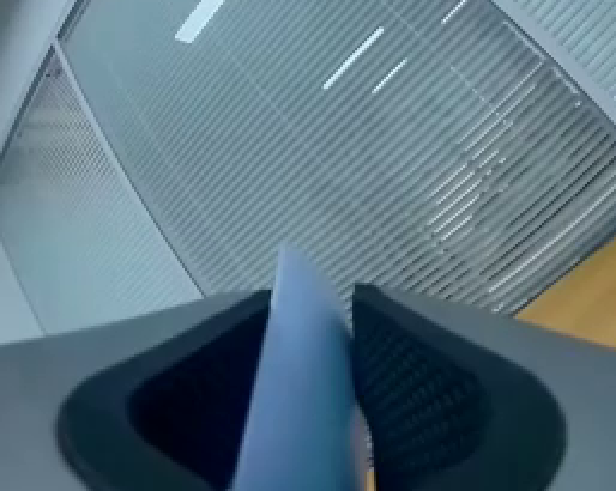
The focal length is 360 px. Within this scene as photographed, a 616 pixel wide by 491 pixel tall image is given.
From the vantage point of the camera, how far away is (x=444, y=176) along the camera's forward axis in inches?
29.47

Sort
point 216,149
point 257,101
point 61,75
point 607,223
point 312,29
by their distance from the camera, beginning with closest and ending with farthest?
point 607,223
point 312,29
point 257,101
point 216,149
point 61,75

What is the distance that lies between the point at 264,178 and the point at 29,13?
1.40 meters

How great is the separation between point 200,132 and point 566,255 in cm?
95.9

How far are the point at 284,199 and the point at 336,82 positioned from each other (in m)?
0.32

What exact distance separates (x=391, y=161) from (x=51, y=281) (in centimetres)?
152.2

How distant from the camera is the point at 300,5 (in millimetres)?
740

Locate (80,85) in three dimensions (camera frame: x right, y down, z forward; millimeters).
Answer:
(-851, -527, 1112)

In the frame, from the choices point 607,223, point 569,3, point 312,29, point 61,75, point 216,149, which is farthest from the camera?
point 61,75

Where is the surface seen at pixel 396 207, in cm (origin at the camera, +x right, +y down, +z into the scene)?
(20.0, -8.1, 81.1)

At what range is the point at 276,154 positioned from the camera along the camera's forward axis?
88.5 cm

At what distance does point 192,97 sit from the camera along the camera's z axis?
93.3 centimetres

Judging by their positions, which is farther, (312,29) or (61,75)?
(61,75)

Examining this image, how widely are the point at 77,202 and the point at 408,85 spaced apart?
123.3cm

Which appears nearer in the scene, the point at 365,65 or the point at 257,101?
the point at 365,65

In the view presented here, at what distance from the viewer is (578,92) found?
577 millimetres

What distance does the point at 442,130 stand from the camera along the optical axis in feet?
2.36

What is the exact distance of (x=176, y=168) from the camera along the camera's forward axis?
1025mm

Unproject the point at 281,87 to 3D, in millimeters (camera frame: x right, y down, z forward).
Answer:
(-69, -382, 826)

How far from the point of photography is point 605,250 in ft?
2.00

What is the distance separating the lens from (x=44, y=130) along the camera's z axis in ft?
4.14

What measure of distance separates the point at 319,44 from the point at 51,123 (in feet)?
3.82
